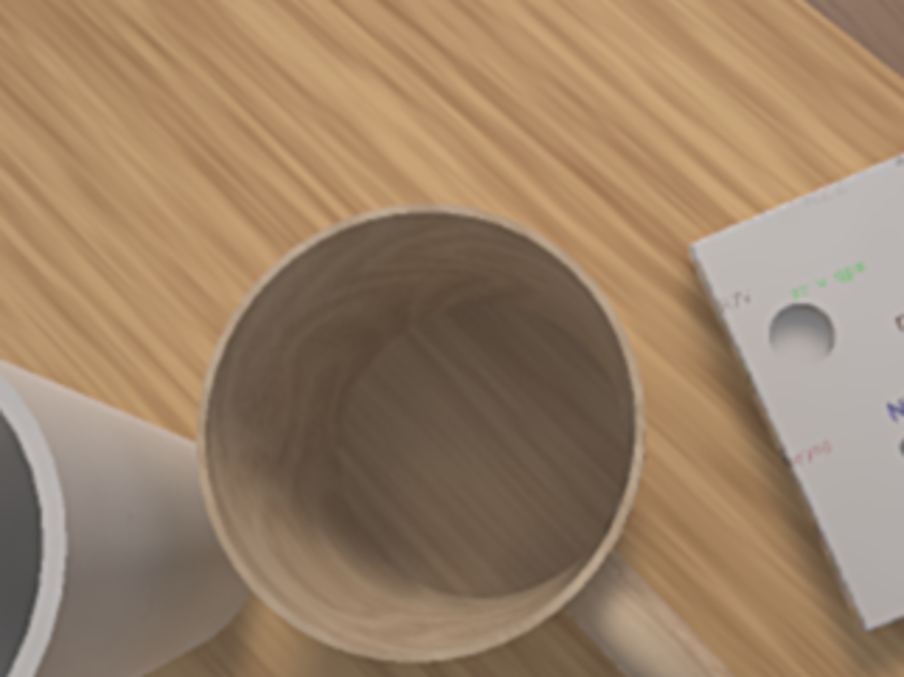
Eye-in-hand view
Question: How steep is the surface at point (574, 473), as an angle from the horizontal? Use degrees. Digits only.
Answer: 0

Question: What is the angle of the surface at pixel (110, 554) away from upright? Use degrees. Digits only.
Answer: 6

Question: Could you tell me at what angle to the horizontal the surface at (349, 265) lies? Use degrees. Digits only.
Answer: 88

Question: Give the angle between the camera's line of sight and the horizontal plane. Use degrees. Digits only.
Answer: 76

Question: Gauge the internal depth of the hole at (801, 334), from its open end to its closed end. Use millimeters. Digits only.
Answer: 5

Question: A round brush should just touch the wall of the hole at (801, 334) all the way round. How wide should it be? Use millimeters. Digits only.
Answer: 13

